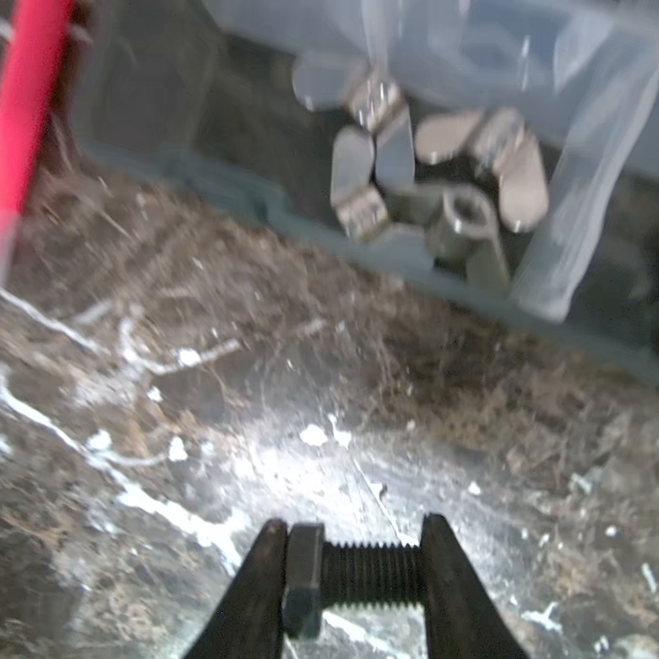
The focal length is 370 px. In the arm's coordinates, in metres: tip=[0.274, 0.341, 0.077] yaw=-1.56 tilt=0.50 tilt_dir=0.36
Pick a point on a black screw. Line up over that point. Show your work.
Black screw: at (366, 570)
Spot straight below the gripper: (353, 538)
Offset right in the picture ~ 0.004 m
Offset up in the picture ~ -0.005 m
Picture right, in the arm's axes = (cos(yaw), sin(yaw)) = (cos(-1.56), sin(-1.56)) = (0.011, -1.000)
Picture up, in the arm's axes = (-sin(yaw), cos(yaw)) = (1.000, 0.011)
Move = offset right * picture right + offset up * picture up = 0.004 * (0.011, -1.000) + (-0.005) * (1.000, 0.011) = (-0.005, -0.004) m
Target = tip + move = (0.274, 0.341) + (-0.005, -0.004) = (0.269, 0.337) m
Length of the move = sqrt((-0.005)**2 + (-0.004)**2) = 0.006 m
Lined up to begin with (within 0.02 m)? 0.006 < 0.02, so yes
